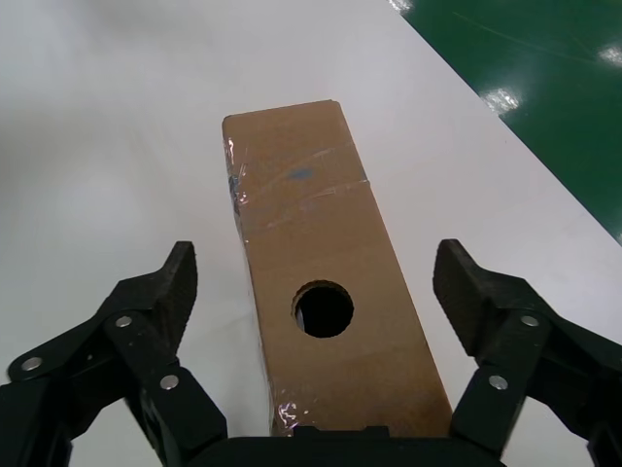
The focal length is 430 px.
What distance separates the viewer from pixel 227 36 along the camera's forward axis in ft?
1.739

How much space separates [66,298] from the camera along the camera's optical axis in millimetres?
374

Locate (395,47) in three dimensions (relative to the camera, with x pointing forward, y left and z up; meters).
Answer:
(0.515, -0.100, 0.224)

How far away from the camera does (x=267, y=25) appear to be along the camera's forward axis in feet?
1.764

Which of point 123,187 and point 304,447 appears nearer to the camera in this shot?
point 304,447

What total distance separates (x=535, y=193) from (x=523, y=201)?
0.017 meters

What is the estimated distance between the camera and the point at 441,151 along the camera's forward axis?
0.444m

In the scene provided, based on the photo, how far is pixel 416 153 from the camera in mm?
443

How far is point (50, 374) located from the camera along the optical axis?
88 millimetres

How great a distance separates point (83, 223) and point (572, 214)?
18.65 inches

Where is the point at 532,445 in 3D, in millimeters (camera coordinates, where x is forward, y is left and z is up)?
(321, -165, -159)

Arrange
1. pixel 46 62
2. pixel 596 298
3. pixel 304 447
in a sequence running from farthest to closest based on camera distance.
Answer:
pixel 46 62, pixel 596 298, pixel 304 447

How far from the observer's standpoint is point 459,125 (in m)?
0.458

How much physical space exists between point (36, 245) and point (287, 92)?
30.8 cm

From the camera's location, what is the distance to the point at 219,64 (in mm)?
507

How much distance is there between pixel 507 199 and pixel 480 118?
102mm

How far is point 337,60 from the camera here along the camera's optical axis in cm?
50.7

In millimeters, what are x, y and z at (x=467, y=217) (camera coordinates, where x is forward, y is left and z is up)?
(408, -148, 15)

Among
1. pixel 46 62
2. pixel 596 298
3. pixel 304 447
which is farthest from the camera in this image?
pixel 46 62

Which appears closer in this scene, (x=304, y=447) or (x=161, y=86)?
(x=304, y=447)

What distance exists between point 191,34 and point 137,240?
0.960 feet

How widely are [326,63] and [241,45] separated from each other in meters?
0.110
